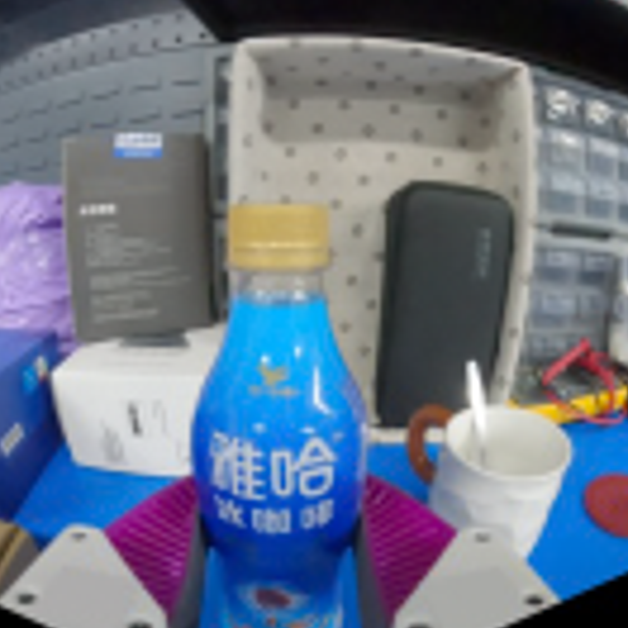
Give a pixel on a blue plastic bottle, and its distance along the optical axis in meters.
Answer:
(278, 468), 0.098 meters

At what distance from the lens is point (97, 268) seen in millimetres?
345

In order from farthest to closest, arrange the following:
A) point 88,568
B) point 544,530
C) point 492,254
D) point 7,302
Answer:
point 7,302
point 492,254
point 544,530
point 88,568

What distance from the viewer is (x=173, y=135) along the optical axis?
1.146ft

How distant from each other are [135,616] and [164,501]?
0.182 feet

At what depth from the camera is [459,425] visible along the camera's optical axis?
0.243 metres

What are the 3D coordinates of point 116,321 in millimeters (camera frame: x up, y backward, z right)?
(-7, -363, -186)

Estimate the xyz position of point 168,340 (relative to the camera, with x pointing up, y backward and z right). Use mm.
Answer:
(-25, -370, -134)

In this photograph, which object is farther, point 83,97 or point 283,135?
point 83,97

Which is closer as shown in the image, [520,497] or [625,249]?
[520,497]

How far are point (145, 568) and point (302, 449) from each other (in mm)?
50

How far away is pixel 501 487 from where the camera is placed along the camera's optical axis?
0.603ft

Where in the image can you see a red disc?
(625,506)

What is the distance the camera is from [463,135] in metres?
0.368

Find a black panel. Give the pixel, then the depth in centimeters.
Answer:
(444, 292), 33.4 centimeters

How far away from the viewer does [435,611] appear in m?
0.066

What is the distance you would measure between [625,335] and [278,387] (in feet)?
1.550

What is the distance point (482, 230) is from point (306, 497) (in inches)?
11.19

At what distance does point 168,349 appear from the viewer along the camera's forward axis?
351mm

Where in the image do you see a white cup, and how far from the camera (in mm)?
(497, 478), 185 mm

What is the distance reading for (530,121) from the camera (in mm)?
288

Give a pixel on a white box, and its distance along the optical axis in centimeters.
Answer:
[126,402], 30.2 centimeters
